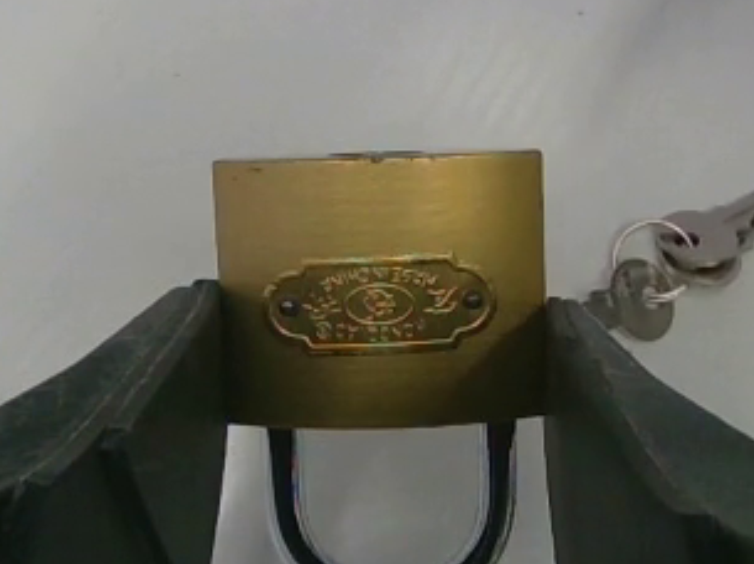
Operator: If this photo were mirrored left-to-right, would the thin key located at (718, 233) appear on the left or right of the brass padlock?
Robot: Left.
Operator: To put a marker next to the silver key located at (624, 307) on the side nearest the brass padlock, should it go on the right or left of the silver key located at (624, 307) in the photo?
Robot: Left.
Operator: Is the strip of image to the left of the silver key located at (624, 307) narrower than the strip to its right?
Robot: No.
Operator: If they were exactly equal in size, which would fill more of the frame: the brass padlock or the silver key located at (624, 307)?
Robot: The brass padlock.
